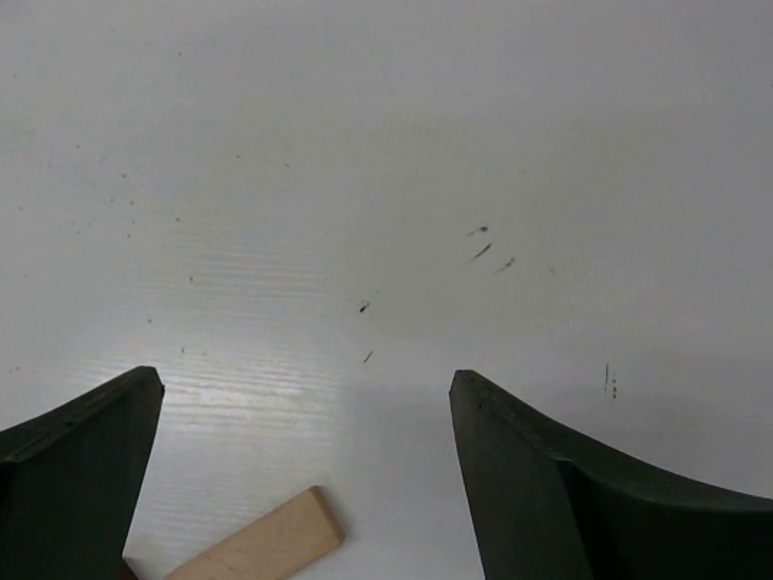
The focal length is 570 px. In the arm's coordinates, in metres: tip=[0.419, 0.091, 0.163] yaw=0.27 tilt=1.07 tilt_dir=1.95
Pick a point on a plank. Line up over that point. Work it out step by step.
Plank: at (256, 556)
Going straight down, the gripper lands at: (371, 400)
Error right in the picture: about -0.055 m
Error up in the picture: about -0.076 m
Picture right, in the arm's axes = (cos(yaw), sin(yaw)) = (cos(0.27), sin(0.27)) = (0.964, 0.267)
Picture up, in the arm's axes = (-sin(yaw), cos(yaw)) = (-0.267, 0.964)
Move = error right * picture right + error up * picture up = -0.055 * (0.964, 0.267) + (-0.076) * (-0.267, 0.964) = (-0.033, -0.088) m
Goal = tip + move = (0.419, 0.091) + (-0.033, -0.088) = (0.386, 0.003) m
Length of the move = sqrt((-0.033)^2 + (-0.088)^2) = 0.094 m
Lined up before moving (within 0.02 m)? 0.094 >= 0.02, so no
